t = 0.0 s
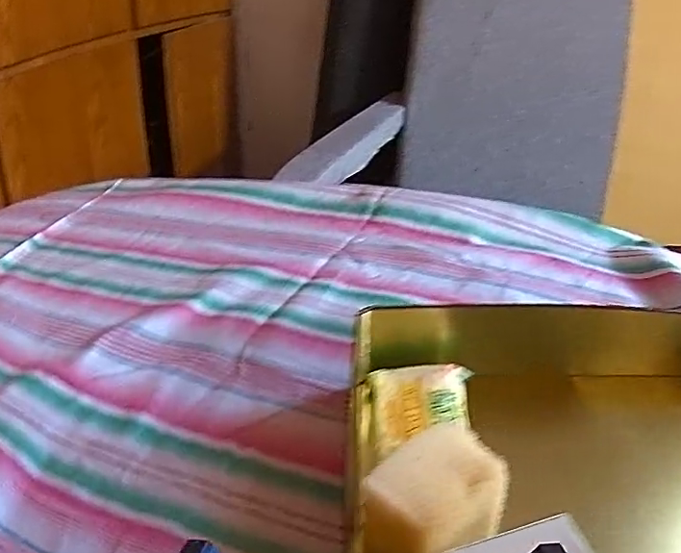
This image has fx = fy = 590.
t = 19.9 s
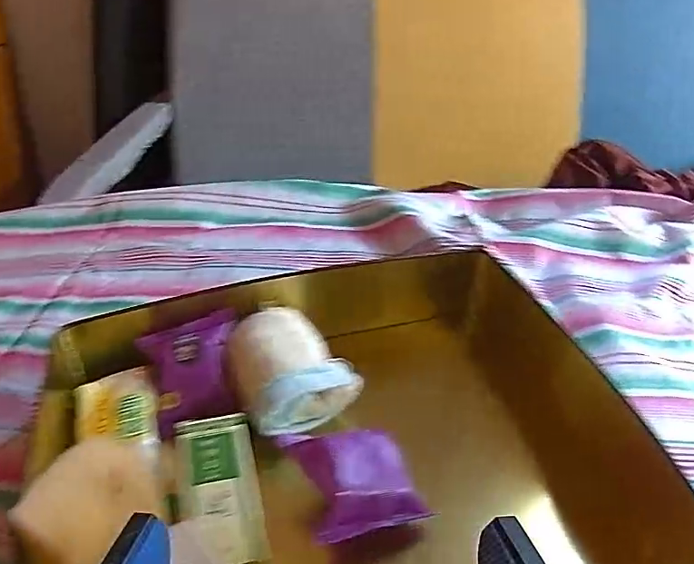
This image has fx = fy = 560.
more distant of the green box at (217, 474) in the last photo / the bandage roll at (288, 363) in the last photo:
bandage roll
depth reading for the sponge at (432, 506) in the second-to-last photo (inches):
7.6
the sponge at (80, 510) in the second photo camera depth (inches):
6.9
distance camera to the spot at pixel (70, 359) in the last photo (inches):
11.9
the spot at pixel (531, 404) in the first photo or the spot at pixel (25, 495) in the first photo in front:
spot at pixel (25, 495) in the first photo
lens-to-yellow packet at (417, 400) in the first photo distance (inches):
11.9
